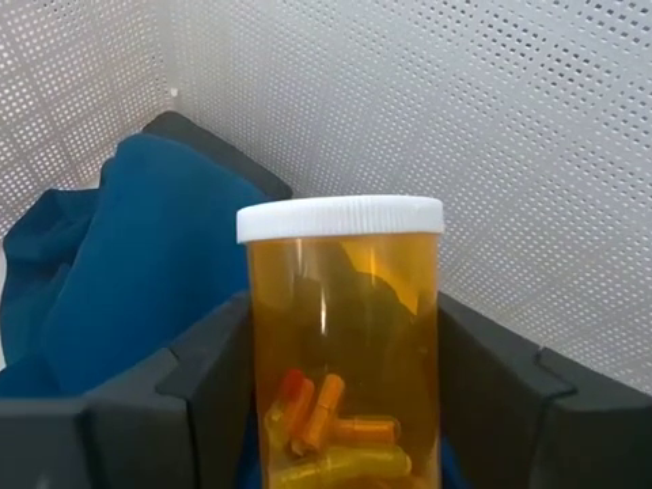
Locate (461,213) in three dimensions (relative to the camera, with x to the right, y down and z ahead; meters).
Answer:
(0.068, -0.016, 0.230)

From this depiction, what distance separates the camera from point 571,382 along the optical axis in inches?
2.53

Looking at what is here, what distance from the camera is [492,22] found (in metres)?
0.163

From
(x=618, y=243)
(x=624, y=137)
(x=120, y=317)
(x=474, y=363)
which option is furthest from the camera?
(x=618, y=243)

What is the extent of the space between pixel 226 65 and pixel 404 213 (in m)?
0.203

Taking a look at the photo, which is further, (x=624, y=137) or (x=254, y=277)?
(x=624, y=137)

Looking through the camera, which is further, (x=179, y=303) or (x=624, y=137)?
(x=624, y=137)

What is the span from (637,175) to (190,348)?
0.170 meters

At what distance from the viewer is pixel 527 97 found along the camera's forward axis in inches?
6.77

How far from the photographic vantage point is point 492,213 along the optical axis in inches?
8.55

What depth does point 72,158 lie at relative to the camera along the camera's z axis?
0.249 metres

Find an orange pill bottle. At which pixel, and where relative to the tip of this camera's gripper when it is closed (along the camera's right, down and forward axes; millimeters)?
[341, 338], offset (0, -1, -26)

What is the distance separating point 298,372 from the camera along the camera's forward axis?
84mm

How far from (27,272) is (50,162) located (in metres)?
0.064

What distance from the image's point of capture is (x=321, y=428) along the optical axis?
81 mm

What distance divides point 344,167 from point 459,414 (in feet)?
0.617

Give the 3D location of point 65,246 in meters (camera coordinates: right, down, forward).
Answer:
(-0.124, 0.001, 0.201)

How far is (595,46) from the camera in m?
0.150

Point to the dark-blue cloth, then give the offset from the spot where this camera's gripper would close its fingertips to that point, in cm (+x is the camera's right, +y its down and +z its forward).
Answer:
(121, 272), offset (-7.0, -0.9, 3.1)
